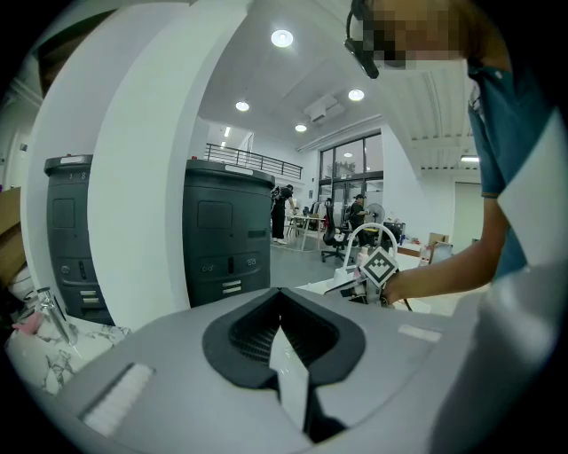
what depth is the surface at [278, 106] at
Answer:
159.7 in.
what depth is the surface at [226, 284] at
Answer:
24.7 in.
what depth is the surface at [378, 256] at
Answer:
9.9 in.
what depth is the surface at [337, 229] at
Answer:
91.0 in.
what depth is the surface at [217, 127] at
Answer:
184.7 in.
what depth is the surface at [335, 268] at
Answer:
82.3 in.
